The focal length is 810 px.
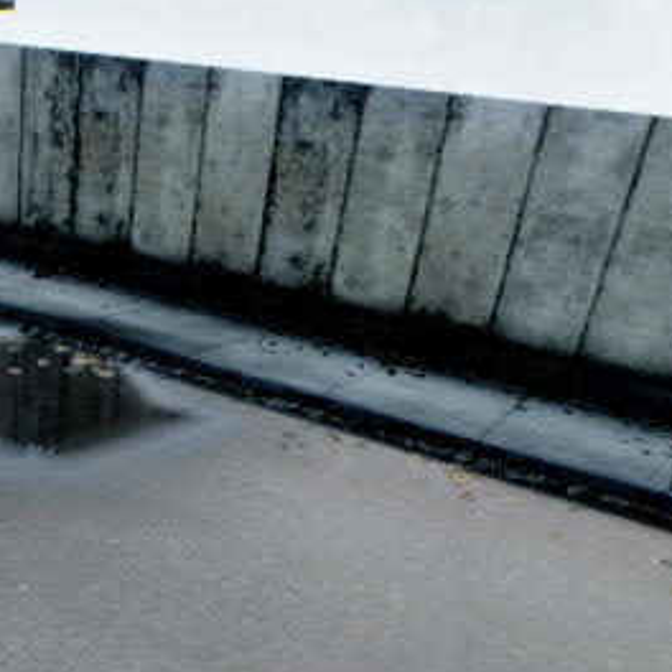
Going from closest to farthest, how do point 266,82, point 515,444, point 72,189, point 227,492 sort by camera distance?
point 227,492 → point 515,444 → point 266,82 → point 72,189

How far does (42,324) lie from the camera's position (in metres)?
11.1

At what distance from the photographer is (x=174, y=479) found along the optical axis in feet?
22.4

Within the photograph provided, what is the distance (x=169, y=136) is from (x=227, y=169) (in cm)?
116

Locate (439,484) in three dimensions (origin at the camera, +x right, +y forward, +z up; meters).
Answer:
(0.97, 7.95, -1.47)

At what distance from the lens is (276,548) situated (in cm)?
592

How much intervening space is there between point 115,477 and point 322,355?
17.4ft

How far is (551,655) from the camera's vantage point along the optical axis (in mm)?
5192

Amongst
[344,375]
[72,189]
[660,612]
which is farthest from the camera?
[72,189]

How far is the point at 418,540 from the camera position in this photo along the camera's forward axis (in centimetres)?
656

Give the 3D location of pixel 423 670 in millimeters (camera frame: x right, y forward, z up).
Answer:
(534, 4707, -2009)

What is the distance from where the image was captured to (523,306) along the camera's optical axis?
11.7 meters

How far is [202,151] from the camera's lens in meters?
13.3

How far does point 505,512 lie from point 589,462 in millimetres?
1743

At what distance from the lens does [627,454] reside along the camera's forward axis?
31.0 feet

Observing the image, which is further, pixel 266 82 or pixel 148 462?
pixel 266 82

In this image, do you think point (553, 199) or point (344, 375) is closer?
point (344, 375)

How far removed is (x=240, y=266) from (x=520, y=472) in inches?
243

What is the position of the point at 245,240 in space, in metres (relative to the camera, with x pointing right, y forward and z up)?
(-1.46, 13.14, 1.37)

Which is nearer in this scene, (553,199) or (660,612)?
(660,612)

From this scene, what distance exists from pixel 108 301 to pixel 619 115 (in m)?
7.26

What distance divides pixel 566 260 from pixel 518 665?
7.26 m

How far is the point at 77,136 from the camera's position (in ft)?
46.4
